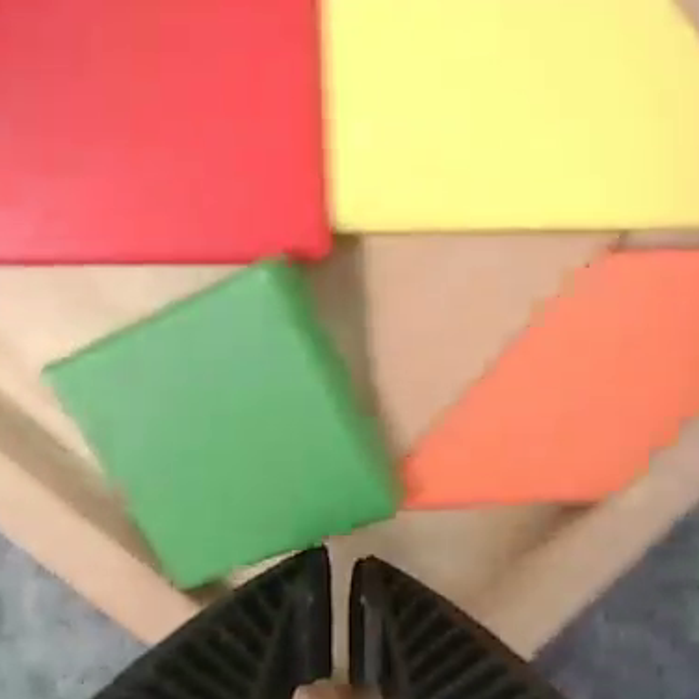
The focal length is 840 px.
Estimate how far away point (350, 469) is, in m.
0.110
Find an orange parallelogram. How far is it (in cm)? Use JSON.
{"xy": [623, 372], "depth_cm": 11.5}
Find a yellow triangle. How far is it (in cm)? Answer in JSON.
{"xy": [530, 112], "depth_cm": 10.5}
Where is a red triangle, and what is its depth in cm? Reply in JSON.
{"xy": [123, 131], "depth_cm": 10.4}
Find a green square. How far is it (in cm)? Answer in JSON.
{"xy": [224, 419], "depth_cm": 11.0}
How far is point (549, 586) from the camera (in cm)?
12.2
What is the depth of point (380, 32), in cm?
10.2
